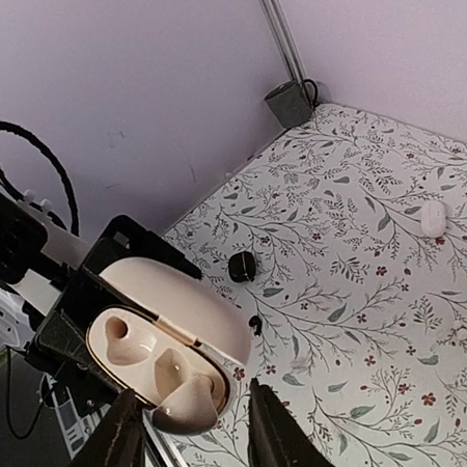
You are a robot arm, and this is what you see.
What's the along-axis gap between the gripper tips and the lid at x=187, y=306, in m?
0.012 m
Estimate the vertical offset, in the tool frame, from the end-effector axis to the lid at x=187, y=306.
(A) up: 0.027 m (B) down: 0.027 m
(A) up: 0.027 m
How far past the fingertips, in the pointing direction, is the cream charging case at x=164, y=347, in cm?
1.5 cm
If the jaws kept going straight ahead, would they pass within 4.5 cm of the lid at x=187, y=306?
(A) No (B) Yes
(B) Yes
